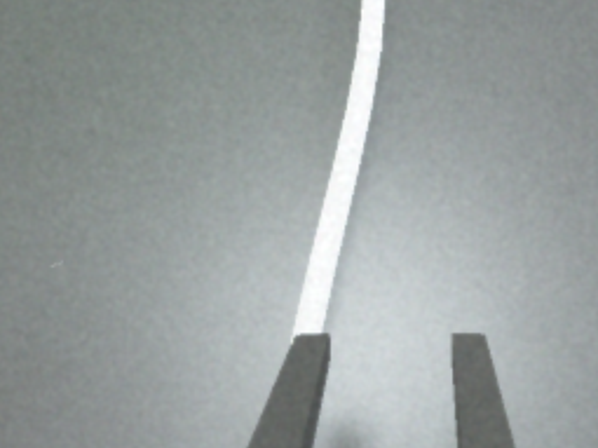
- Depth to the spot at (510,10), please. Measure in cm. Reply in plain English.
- The camera is 17.6 cm from the spot at (510,10).
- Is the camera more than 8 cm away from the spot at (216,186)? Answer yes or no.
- Yes.
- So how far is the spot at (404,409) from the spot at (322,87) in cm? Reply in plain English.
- Approximately 7.5 cm.
